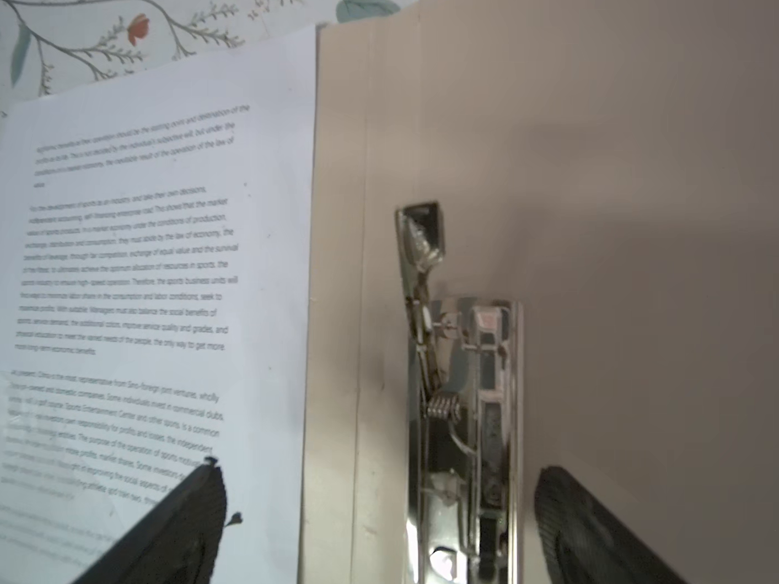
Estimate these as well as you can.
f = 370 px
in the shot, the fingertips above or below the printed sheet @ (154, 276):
Below
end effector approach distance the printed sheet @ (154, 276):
3.6 in
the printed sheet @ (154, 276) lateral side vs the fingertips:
Left
